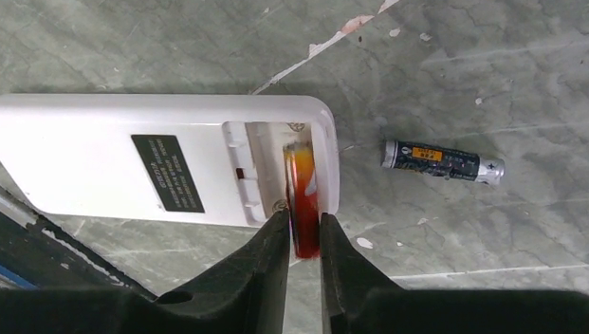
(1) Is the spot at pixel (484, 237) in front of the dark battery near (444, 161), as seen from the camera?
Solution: no
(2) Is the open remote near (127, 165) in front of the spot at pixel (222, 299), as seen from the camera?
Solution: no
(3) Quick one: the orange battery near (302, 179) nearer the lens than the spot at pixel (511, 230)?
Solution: yes
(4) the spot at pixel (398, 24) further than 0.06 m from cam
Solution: yes
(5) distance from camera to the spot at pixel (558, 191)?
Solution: About 5.8 in.
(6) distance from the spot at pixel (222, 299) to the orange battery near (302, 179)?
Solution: Looks like 2.6 in.
